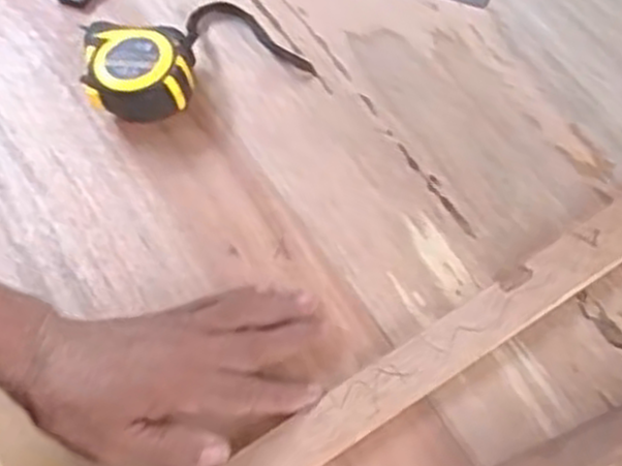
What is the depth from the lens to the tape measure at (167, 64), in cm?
58.0
